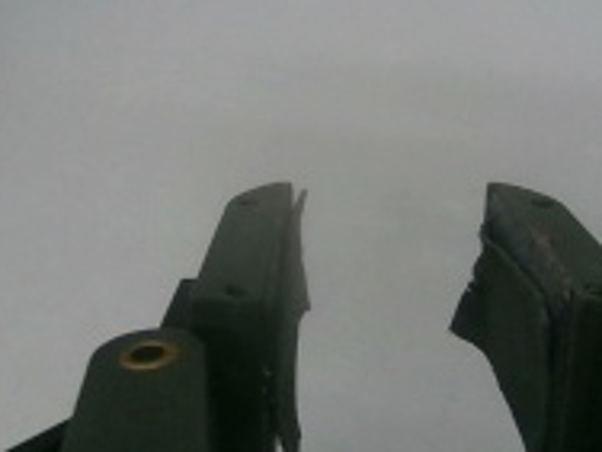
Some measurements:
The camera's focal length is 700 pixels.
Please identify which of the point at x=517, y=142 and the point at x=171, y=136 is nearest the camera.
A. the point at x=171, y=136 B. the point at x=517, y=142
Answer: B
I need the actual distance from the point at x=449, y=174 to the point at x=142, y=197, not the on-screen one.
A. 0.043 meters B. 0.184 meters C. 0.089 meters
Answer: C
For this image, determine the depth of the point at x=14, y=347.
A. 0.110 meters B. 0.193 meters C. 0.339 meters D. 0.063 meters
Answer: B
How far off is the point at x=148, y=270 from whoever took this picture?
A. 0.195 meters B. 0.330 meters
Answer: A
